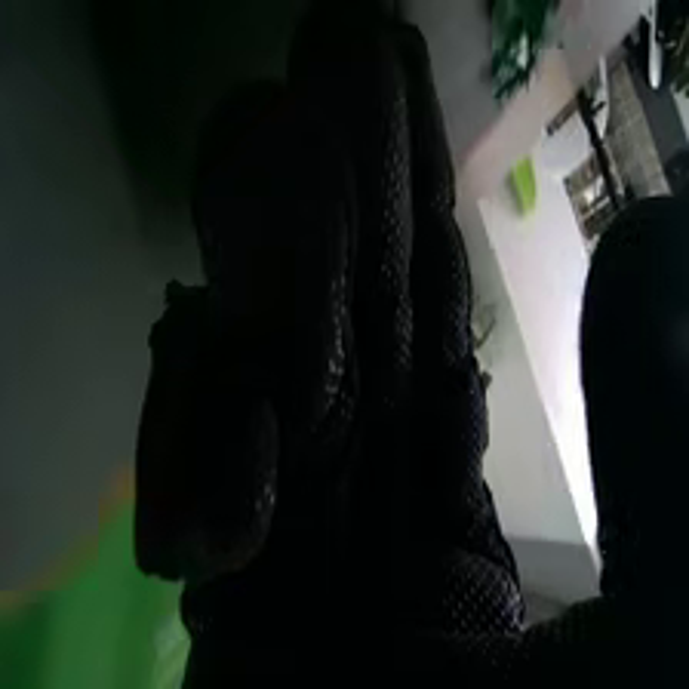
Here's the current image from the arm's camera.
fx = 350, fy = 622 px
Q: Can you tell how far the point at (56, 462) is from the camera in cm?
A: The point at (56, 462) is at a depth of 17 centimeters.
